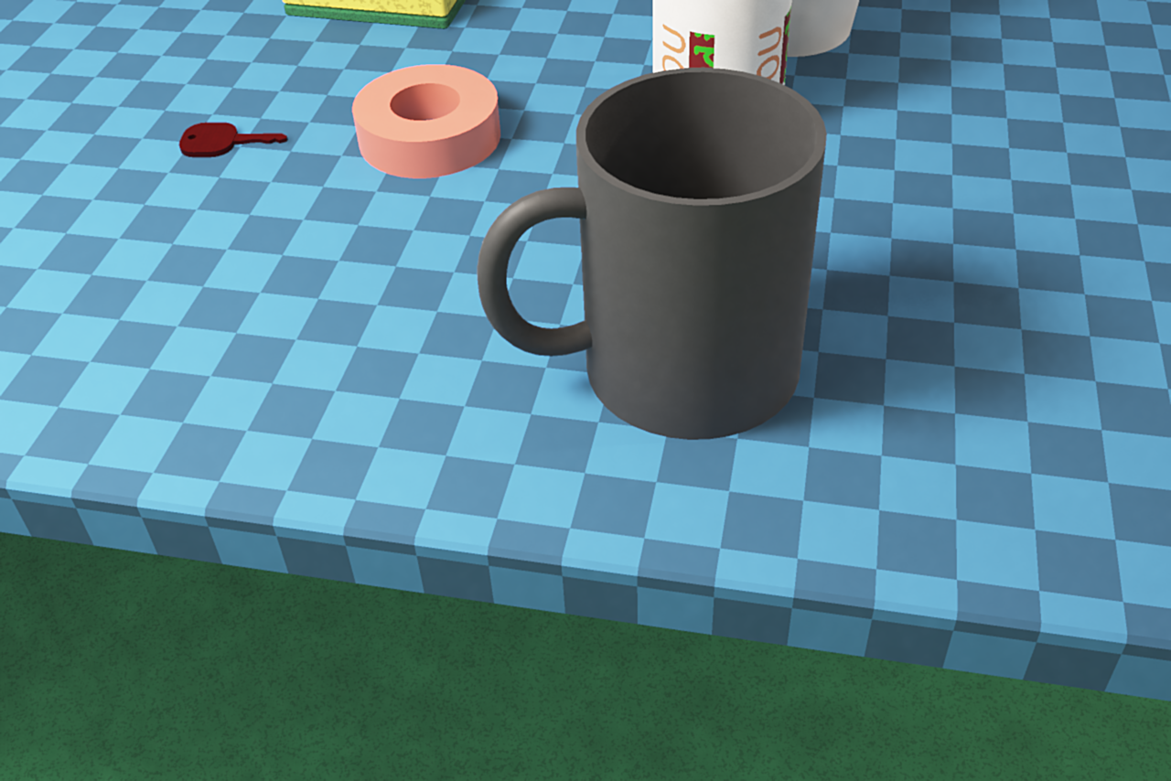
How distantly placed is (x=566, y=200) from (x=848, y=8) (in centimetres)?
28.4

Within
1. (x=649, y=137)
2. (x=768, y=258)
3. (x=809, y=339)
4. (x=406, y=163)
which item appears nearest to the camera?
(x=768, y=258)

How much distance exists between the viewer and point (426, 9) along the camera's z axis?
65.1 cm

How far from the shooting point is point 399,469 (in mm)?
436

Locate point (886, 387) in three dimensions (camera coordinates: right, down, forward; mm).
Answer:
(109, -1, 456)

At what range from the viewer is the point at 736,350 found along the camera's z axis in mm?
414

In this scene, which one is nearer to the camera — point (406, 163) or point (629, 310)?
point (629, 310)

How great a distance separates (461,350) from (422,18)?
0.835 ft

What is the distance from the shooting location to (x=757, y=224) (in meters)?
0.380

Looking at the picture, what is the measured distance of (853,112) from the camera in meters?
0.588

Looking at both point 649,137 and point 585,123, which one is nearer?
point 585,123

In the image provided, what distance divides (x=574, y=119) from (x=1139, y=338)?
267 mm

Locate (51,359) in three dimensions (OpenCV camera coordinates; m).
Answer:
(-0.204, -0.012, 0.483)

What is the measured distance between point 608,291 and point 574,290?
0.090m

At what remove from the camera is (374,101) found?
0.573m

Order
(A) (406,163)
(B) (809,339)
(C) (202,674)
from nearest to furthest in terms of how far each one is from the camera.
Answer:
(B) (809,339) → (A) (406,163) → (C) (202,674)

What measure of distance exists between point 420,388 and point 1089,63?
0.373 m

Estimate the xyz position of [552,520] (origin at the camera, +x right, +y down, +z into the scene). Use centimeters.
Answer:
(-1.1, 4.3, 41.7)

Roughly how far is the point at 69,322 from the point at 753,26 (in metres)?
0.305

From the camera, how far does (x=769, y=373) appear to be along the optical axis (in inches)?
16.91

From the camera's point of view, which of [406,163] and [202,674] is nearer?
[406,163]

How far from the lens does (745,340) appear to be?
1.351 feet

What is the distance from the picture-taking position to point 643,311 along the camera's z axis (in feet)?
1.333
